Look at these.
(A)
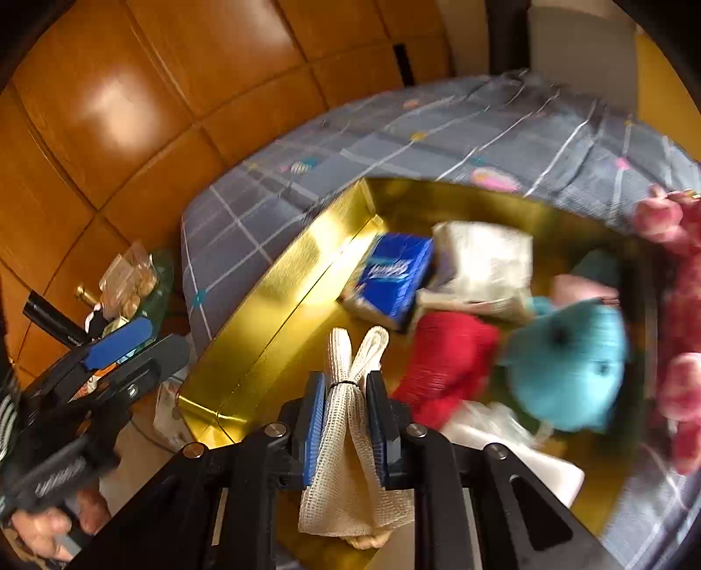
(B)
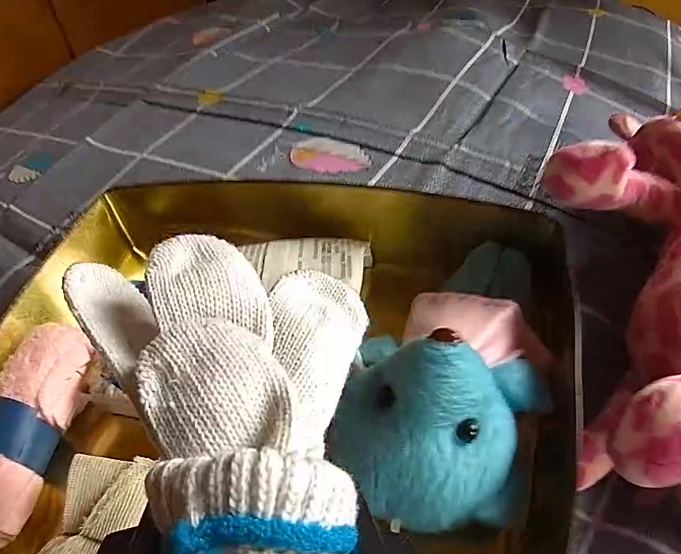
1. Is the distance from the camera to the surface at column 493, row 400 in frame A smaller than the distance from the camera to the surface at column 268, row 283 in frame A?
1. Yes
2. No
1. Yes
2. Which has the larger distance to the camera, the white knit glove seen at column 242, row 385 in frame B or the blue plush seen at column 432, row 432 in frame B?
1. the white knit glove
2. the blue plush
2. the blue plush
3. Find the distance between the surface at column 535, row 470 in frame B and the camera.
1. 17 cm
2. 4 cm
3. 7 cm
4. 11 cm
1. 17 cm
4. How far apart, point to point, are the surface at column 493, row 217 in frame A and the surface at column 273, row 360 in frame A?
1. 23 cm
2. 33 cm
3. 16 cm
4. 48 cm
1. 23 cm
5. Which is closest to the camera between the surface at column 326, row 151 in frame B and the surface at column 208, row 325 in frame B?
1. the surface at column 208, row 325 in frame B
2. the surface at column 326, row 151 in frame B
1. the surface at column 208, row 325 in frame B
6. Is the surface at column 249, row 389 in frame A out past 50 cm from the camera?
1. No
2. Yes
1. No
